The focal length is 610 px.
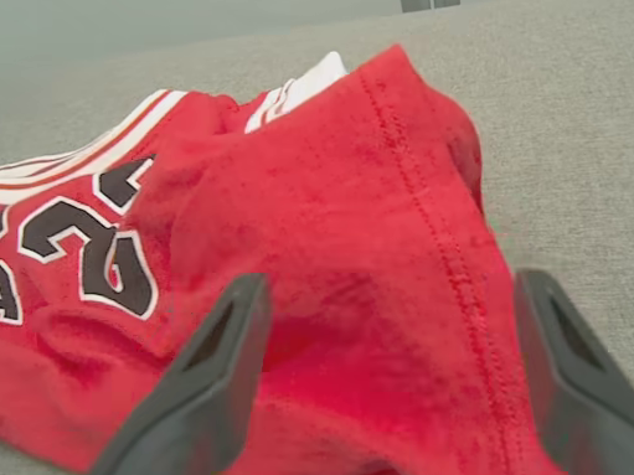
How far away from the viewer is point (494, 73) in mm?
346

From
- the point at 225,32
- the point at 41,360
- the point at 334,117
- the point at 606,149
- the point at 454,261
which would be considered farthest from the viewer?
the point at 225,32

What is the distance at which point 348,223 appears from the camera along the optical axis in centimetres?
18.8

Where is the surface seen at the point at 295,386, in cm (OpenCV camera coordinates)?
(-0.6, 4.7, 19.6)

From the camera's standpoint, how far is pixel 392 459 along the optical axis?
166mm

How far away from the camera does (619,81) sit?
31.0cm

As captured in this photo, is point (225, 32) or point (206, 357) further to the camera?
point (225, 32)

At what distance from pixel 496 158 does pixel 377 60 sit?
98 millimetres

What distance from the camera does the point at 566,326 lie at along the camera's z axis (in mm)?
90

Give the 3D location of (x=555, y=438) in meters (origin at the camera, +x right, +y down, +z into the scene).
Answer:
(0.033, 0.028, 0.083)

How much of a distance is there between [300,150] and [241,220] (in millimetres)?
30

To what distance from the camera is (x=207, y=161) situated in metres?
0.219

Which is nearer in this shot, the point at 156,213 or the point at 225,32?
the point at 156,213

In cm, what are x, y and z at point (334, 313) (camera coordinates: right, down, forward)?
(0.6, 2.3, 18.6)

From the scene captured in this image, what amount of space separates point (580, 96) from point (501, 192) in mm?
88

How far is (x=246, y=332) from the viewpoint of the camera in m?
0.094

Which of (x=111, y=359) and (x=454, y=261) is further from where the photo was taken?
(x=111, y=359)

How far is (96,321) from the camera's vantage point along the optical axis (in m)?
0.231

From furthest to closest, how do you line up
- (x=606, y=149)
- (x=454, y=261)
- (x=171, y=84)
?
1. (x=171, y=84)
2. (x=606, y=149)
3. (x=454, y=261)

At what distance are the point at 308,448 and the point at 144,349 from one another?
0.073 meters

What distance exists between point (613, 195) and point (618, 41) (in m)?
0.148

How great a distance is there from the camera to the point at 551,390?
83 millimetres

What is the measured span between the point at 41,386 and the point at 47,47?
0.796 metres
